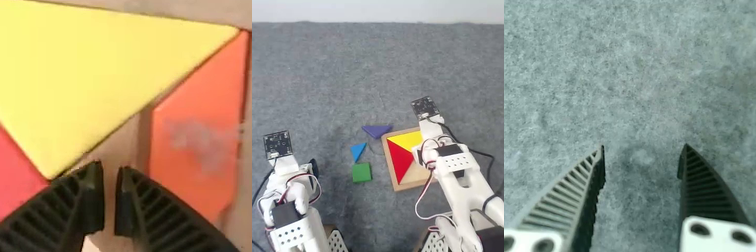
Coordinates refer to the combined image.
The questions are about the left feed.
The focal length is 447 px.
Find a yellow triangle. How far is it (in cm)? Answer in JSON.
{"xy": [57, 65], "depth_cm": 12.8}
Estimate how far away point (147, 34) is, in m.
0.128
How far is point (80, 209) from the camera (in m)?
0.109
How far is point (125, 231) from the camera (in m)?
0.114
